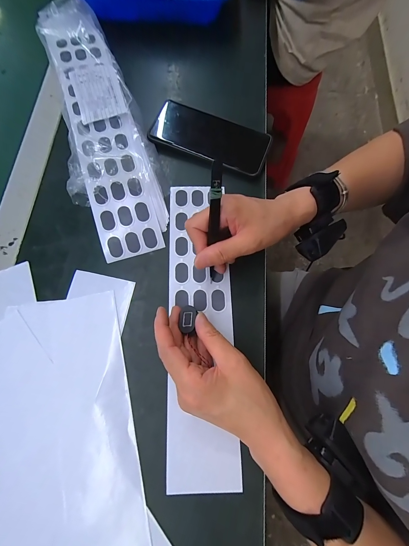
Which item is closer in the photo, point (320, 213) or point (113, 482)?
point (113, 482)

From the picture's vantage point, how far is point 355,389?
9.29 inches

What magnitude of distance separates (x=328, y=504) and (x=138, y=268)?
282 millimetres

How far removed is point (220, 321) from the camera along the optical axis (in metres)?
0.279

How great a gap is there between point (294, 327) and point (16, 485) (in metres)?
0.390

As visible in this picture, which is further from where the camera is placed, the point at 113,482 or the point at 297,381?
the point at 297,381

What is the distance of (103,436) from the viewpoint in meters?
0.236

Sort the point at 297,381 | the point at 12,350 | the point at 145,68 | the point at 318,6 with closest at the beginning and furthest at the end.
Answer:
the point at 12,350 → the point at 297,381 → the point at 145,68 → the point at 318,6

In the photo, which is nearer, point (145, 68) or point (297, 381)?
point (297, 381)

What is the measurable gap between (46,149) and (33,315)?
0.229 m

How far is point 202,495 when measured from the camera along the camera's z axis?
225mm

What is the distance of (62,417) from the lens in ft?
0.780

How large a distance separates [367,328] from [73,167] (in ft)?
1.242

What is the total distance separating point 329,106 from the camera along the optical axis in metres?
1.359

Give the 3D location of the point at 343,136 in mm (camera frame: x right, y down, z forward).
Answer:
(701, -687, 1269)

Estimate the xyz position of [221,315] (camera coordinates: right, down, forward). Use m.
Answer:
(0.019, 0.050, 0.281)

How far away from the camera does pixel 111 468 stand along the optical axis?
228 mm

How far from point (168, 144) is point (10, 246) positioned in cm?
24.1

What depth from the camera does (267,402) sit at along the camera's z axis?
0.676 feet

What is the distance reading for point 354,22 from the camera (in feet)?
2.099

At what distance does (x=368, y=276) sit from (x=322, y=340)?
0.090 m

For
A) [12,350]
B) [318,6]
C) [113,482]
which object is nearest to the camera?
[113,482]

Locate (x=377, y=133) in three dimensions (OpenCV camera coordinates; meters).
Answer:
(0.888, -0.716, 1.296)
